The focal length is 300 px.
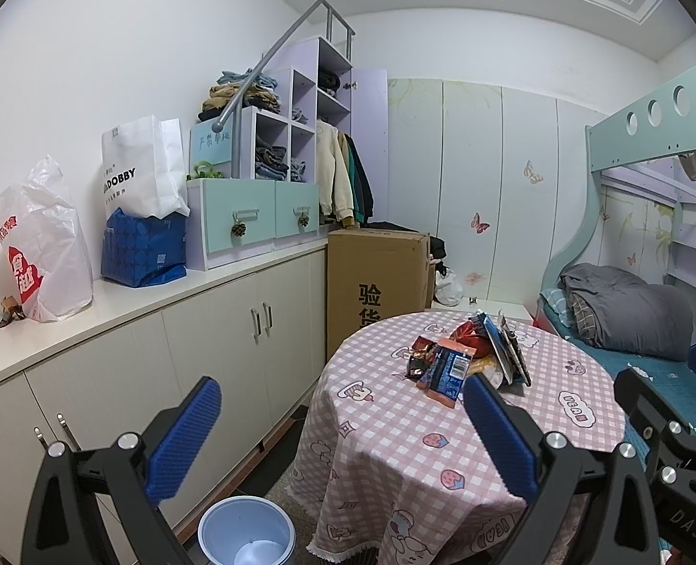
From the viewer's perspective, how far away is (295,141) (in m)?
1.404

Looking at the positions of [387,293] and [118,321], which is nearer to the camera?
[118,321]

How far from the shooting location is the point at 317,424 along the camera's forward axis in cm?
47.1

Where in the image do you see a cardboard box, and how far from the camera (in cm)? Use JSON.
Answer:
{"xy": [377, 276], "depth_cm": 132.9}

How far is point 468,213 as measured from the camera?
69.12 inches

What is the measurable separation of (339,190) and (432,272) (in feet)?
2.244

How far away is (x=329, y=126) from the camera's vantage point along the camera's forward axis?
1.447m

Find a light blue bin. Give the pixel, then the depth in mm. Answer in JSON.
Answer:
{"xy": [248, 540], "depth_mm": 613}

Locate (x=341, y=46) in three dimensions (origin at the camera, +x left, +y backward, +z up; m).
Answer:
(0.034, -1.656, 1.729)

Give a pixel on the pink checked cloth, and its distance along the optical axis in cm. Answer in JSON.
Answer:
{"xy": [386, 435], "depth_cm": 33.3}

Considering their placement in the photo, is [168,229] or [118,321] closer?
[118,321]

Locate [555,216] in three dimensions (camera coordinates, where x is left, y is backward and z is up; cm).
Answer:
(-134.1, -153.4, 43.6)

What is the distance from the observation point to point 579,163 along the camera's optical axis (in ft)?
4.497

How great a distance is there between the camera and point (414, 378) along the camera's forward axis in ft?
1.505

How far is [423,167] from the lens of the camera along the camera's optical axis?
1.779 metres

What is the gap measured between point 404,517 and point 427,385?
20.3 centimetres

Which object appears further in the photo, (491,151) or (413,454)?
(491,151)

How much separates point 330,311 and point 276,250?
0.427 m

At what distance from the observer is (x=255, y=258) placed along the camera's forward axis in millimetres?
1053

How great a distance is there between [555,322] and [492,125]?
1.267 m
